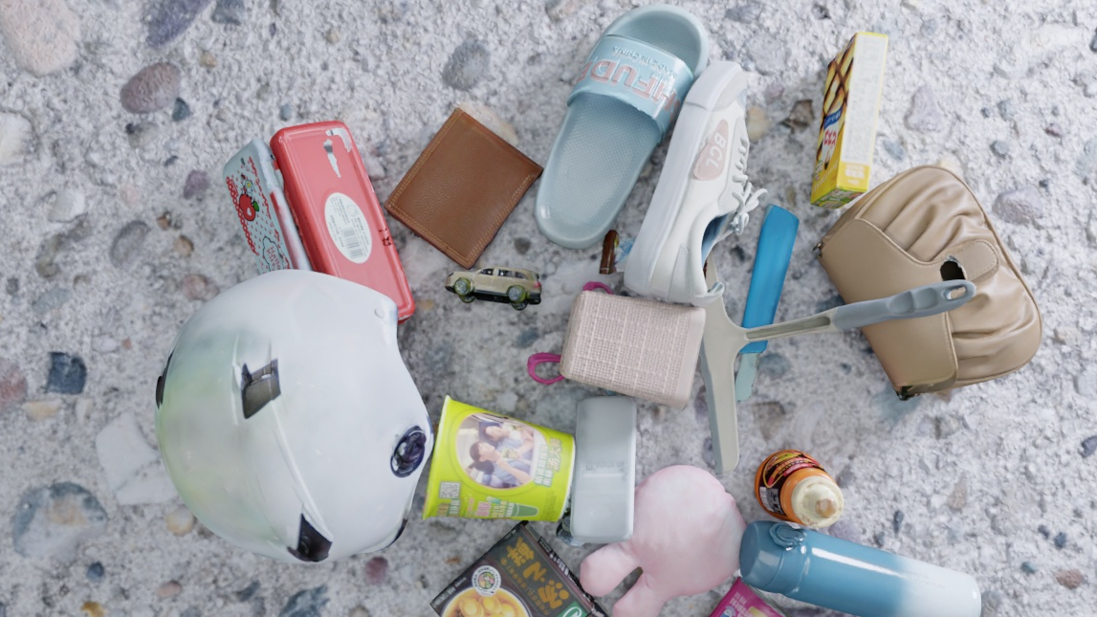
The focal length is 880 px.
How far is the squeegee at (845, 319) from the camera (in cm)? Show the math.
Edge pixels: (717, 469), (975, 284)
Actual size across the view ~ 28.1 cm
Size in the image = sqrt((975 - 717)**2 + (469 - 284)**2) = 317 px
Depth = focal length * actual size / size in the image = 880 * 28.1 / 317 = 78.0 cm
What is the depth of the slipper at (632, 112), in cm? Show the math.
Edge pixels: (679, 7), (544, 235)
Actual size across the view ~ 24.3 cm
Size in the image = sqrt((679 - 544)**2 + (235 - 7)**2) = 265 px
Depth = focal length * actual size / size in the image = 880 * 24.3 / 265 = 80.7 cm
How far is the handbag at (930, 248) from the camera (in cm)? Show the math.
Edge pixels: (881, 183), (995, 378)
Actual size across the view ~ 20.4 cm
Size in the image = sqrt((995 - 881)**2 + (378 - 183)**2) = 226 px
Depth = focal length * actual size / size in the image = 880 * 20.4 / 226 = 79.4 cm
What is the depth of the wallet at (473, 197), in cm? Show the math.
Edge pixels: (497, 134), (422, 238)
Actual size across the view ~ 12.1 cm
Size in the image = sqrt((497 - 422)**2 + (238 - 134)**2) = 128 px
Depth = focal length * actual size / size in the image = 880 * 12.1 / 128 = 83.2 cm
